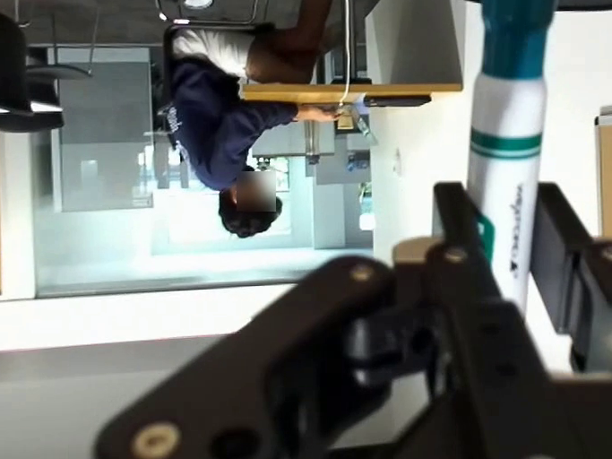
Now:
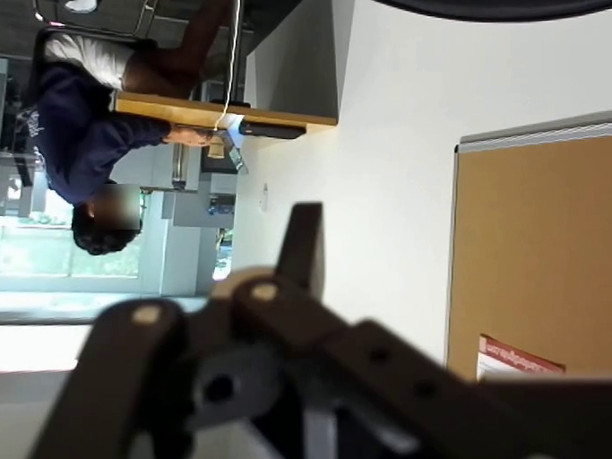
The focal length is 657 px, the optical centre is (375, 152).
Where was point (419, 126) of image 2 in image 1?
[552, 94]
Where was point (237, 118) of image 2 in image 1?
[361, 95]
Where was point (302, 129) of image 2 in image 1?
[427, 97]
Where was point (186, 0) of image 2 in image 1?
out of view
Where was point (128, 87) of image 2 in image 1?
[252, 75]
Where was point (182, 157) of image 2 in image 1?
[313, 131]
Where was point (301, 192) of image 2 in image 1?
[434, 157]
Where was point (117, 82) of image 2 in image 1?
[242, 72]
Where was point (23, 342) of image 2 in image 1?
[197, 306]
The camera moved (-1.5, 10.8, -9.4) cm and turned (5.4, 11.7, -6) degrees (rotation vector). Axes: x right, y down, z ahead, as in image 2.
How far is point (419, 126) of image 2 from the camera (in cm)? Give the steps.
Match in image 1: (552, 94)
Lens distortion: small
Corrected for the turn = (552, 94) rotated by (-5.4, -11.7, 6) degrees = (415, 168)
Disparity in y = 168 - 126 = 42 px
Pixels from centre = 168 - 152 = 16 px
Depth = (focal length * move down - pixels from centre * move ahead) / disparity = (657 * 10.8 - 16 * (-9.4)) / 42 = (7095.6 - (-150.4)) / 42 = 7246 / 42 = 172.5 cm
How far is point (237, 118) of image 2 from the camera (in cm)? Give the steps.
Match in image 1: (361, 95)
Lens distortion: small
Corrected for the turn = (361, 95) rotated by (-5.4, -11.7, 6) degrees = (228, 148)
Disparity in y = 148 - 118 = 30 px
Pixels from centre = 148 - 152 = -4 px
Depth = (focal length * move down - pixels from centre * move ahead) / disparity = (657 * 10.8 - (-4) * (-9.4)) / 30 = (7095.6 - 37.6) / 30 = 7058 / 30 = 235.3 cm
